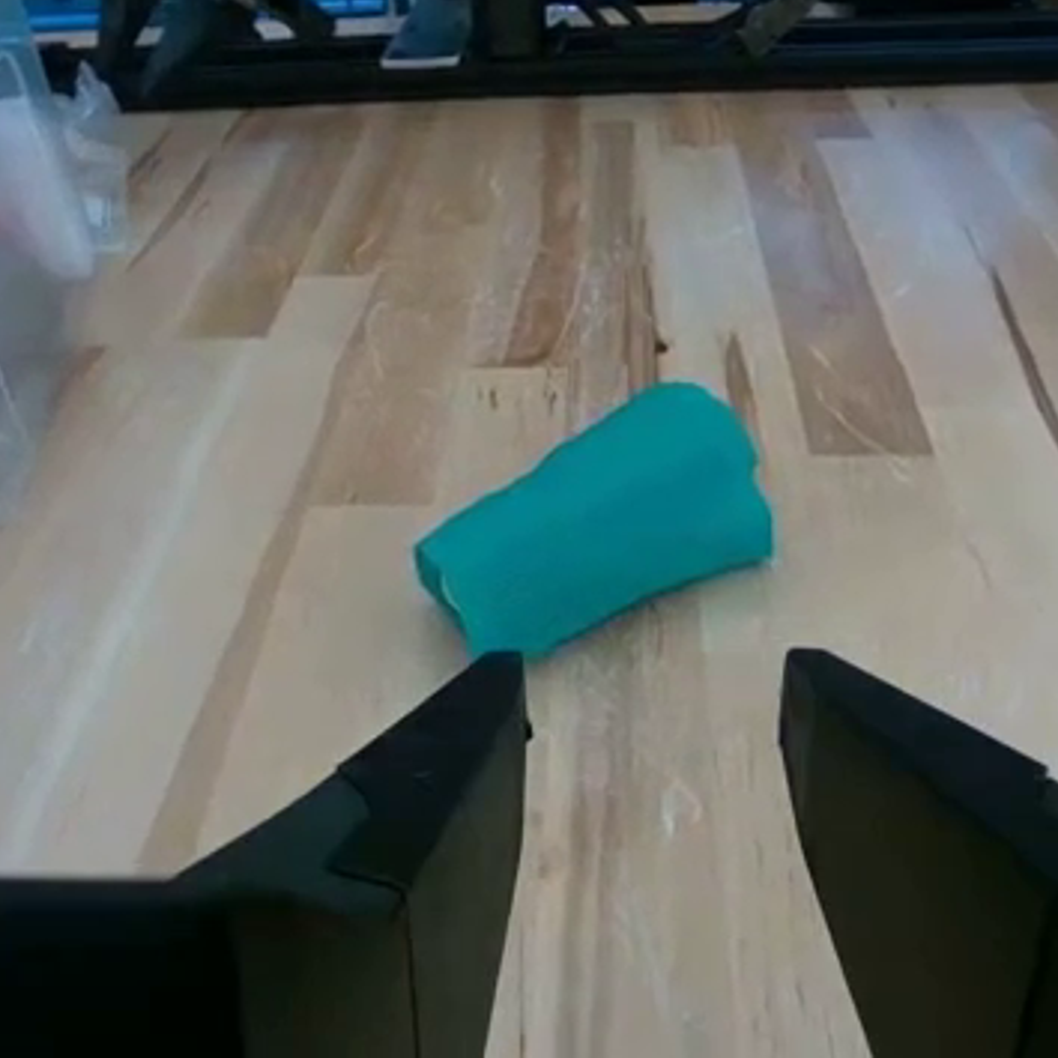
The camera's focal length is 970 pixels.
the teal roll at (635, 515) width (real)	2.1 in
